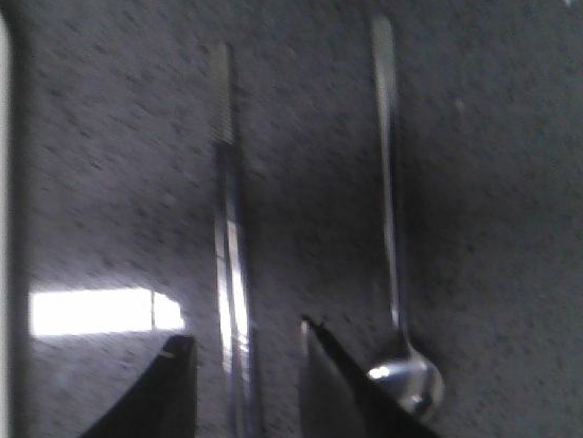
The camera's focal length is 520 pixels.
Query: How far off are the gripper fingertips from the steel spoon near (394, 231), in mm? Tell me briefly.
Result: 119mm away.
Query: I want to know how far the flat steel chopsticks near (231, 307) is from the camera. In mm, please. Tell me briefly.
Result: 213mm or so.
